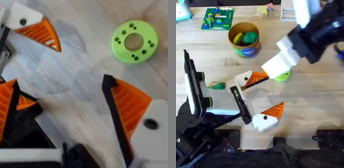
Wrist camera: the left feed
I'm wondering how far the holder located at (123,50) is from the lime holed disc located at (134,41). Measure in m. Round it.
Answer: It comes to 0.03 metres.
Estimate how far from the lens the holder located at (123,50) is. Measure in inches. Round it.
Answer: 16 inches from the camera.
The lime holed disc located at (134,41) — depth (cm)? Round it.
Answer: 41 centimetres, roughly.
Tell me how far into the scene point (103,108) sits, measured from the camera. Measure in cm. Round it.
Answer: Roughly 45 centimetres.
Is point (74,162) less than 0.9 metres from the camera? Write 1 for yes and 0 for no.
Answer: 1
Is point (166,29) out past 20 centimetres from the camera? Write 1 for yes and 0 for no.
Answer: 1
